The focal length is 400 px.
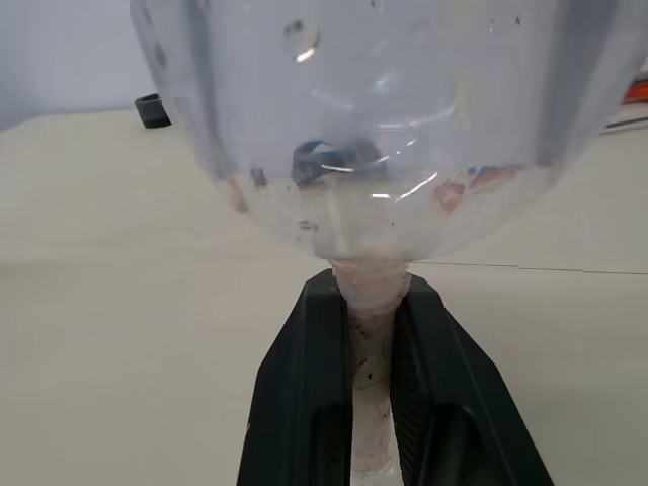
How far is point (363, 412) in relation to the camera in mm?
77

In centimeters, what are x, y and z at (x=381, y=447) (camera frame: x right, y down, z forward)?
(1.3, 4.2, 8.2)

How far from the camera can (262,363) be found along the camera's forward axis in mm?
69

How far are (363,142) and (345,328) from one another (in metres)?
0.033

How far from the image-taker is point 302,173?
0.065 m

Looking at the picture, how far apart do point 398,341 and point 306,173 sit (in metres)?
0.036

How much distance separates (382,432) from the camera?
0.269 feet

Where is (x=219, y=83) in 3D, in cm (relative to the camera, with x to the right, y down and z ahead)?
(-1.8, -2.9, 7.0)

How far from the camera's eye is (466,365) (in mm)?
65

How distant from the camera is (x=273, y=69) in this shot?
62 mm

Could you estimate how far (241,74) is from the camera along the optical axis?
0.216ft

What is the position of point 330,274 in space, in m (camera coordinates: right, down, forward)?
(0.002, 0.006, 0.079)

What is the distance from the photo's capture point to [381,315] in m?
0.069

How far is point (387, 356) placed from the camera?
7.9 cm
